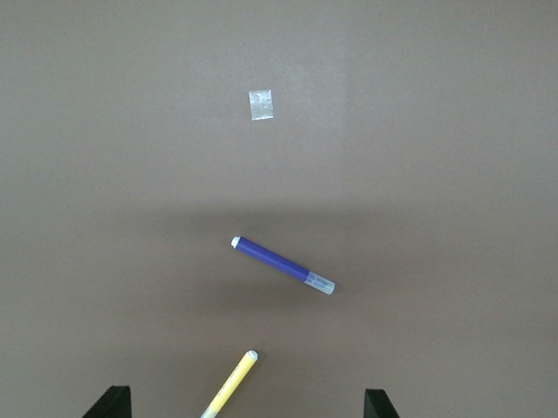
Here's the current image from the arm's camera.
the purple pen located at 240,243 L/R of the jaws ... left
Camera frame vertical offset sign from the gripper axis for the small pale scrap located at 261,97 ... up
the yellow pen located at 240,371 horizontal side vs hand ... left
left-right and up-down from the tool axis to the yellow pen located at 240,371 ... left: 32mm, down: 123mm
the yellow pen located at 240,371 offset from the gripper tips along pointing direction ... 325mm
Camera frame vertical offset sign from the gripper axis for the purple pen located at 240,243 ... up
